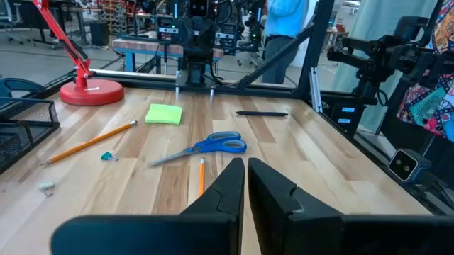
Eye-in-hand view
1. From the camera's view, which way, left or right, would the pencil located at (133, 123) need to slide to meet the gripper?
Right
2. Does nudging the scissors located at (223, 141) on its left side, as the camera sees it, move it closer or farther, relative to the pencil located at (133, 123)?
Farther
